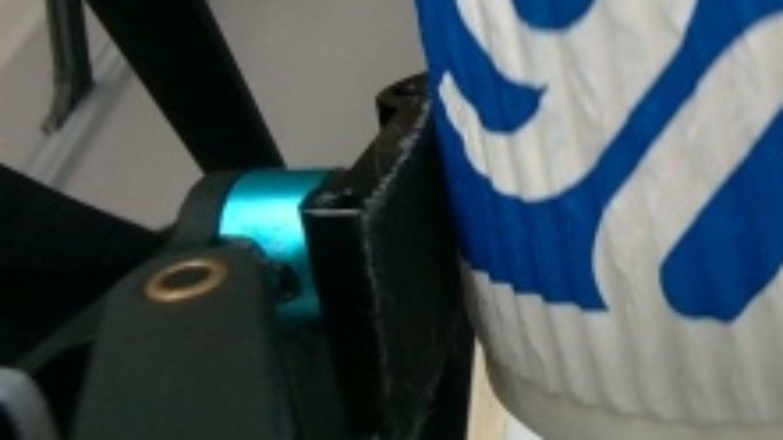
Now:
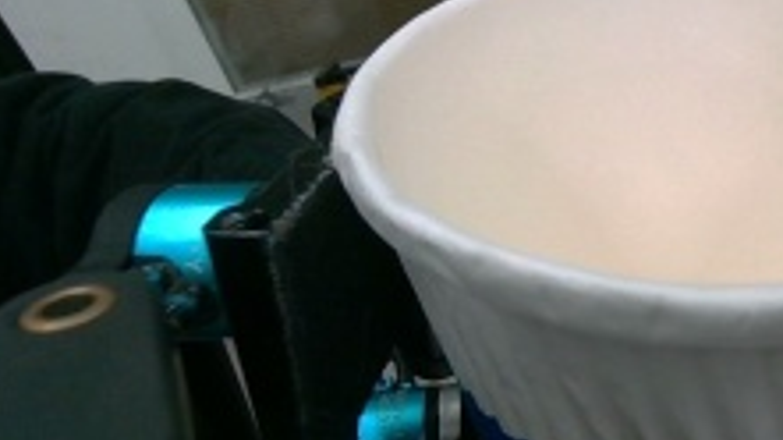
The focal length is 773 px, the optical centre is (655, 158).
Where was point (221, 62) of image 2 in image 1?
out of view
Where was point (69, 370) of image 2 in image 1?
on the gripper
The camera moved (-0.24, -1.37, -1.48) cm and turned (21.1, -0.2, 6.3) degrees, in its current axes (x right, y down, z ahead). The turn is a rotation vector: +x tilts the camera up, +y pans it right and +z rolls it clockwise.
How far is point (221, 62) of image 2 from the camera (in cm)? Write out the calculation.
In image 1: out of view, so can't triangulate
Depth: about 235.0 cm
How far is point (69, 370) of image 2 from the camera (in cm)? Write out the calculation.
In image 1: it moves with the camera, so can't triangulate
Depth: about 5.5 cm
